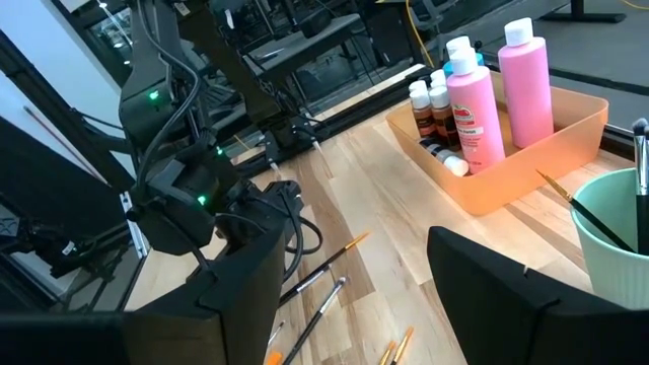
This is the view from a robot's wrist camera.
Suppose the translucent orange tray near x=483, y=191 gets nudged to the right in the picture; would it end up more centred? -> No.
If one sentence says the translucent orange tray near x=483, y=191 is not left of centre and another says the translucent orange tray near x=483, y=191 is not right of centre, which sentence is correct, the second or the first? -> The first.
